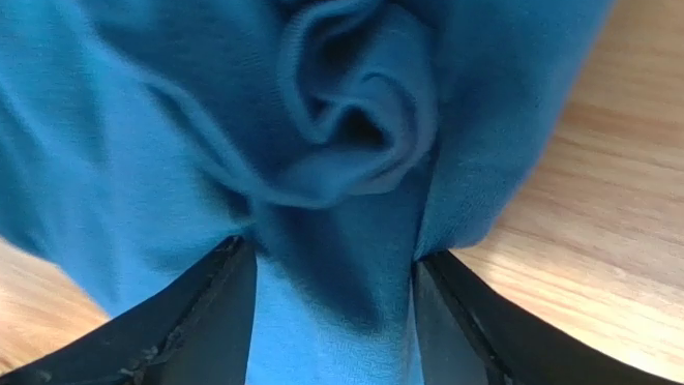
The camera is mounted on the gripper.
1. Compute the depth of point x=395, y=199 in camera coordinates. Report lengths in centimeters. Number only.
13.6
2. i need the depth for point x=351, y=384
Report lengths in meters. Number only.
0.159
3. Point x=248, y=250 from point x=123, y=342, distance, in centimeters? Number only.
5.3
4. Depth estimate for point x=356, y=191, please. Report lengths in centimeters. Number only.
12.9
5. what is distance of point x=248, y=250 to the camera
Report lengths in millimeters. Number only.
139
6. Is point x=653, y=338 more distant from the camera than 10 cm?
yep
